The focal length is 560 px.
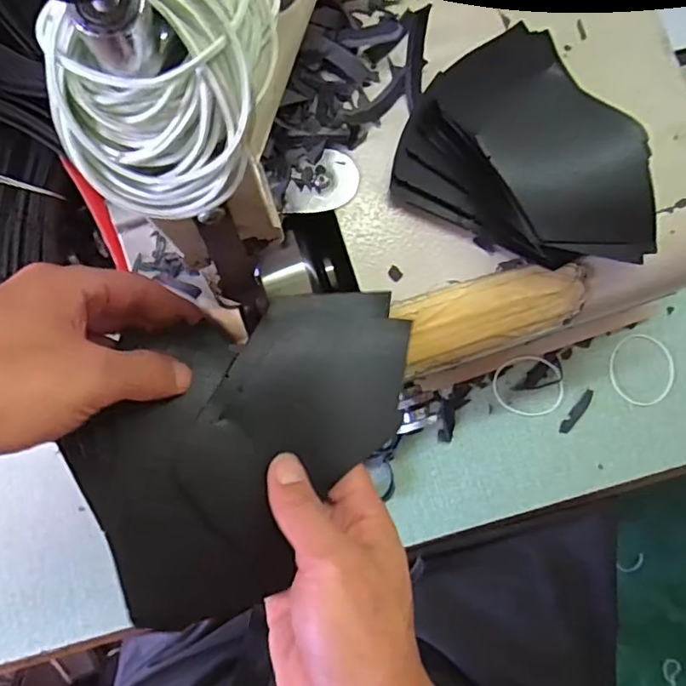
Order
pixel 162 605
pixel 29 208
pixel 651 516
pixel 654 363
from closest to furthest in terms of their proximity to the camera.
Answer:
1. pixel 162 605
2. pixel 29 208
3. pixel 654 363
4. pixel 651 516

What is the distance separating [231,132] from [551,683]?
43.8cm

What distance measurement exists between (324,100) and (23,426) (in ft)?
0.77

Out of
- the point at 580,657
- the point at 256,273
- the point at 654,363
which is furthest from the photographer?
the point at 654,363

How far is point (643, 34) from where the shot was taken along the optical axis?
0.34 meters

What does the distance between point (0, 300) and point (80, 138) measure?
0.11m

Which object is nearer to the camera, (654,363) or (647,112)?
(647,112)

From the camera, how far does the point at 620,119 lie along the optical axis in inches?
11.89

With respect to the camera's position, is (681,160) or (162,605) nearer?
(162,605)

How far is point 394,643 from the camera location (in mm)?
226

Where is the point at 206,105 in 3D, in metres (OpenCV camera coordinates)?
(-0.034, -0.058, 0.139)

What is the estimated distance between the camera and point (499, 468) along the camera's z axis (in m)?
0.45

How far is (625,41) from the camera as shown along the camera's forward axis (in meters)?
0.34

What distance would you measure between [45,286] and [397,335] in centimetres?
17.2

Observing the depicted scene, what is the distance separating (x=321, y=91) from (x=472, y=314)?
0.16m

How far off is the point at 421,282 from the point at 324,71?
13.7 centimetres

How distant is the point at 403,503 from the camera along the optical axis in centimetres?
44.8

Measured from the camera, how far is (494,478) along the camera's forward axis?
0.45 m

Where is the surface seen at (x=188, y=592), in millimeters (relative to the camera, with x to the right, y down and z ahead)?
(-75, 121, 272)

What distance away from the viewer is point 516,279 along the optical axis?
0.32 metres

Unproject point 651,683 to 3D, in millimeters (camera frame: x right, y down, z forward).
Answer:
(699, 772, 1277)

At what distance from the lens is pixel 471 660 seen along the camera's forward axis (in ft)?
1.36

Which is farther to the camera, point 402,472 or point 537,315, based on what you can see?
point 402,472
